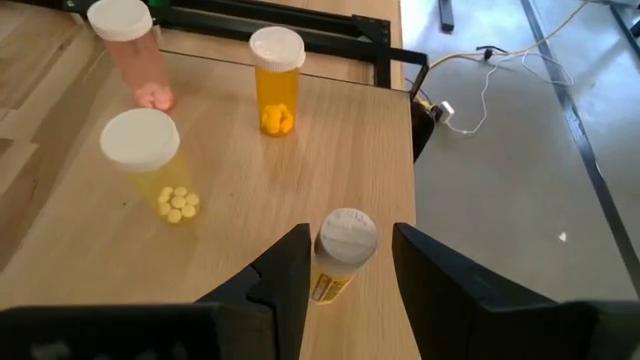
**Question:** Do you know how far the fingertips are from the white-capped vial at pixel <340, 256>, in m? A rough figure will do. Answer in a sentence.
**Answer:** The separation between the fingertips and the white-capped vial at pixel <340, 256> measures 0.01m.

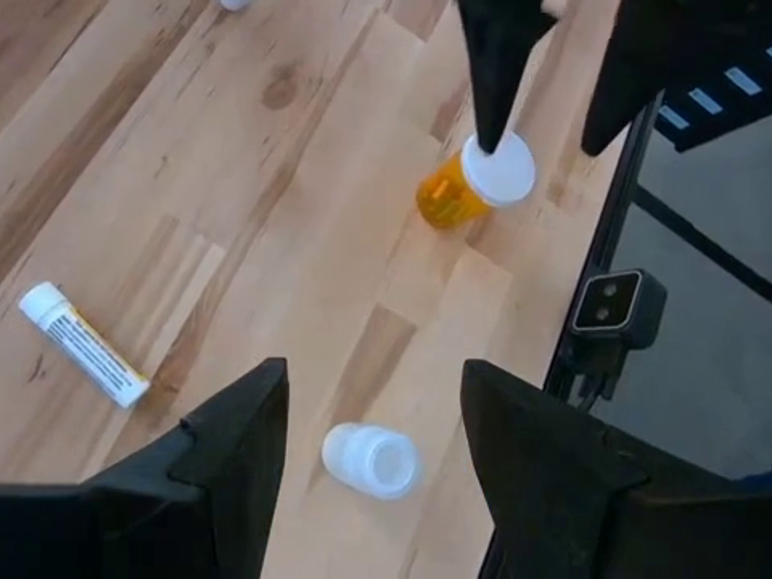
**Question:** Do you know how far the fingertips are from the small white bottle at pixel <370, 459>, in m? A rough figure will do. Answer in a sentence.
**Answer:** The separation between the fingertips and the small white bottle at pixel <370, 459> measures 0.15m.

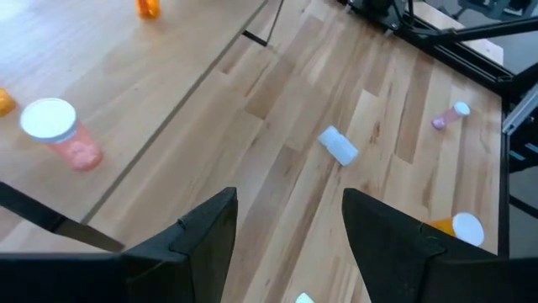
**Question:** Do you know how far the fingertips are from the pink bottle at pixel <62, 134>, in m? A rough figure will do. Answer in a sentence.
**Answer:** The separation between the fingertips and the pink bottle at pixel <62, 134> measures 0.14m.

